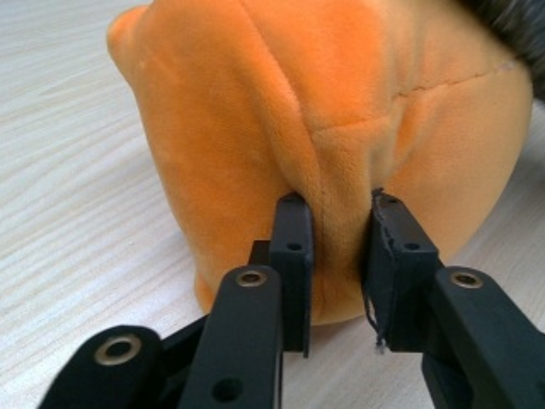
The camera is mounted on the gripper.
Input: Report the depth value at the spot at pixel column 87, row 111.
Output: 0.231 m
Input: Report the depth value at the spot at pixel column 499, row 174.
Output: 0.108 m
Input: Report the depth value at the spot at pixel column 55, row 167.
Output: 0.199 m
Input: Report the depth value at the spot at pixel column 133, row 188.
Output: 0.189 m
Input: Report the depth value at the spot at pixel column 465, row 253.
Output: 0.160 m
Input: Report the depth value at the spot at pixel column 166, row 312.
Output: 0.147 m
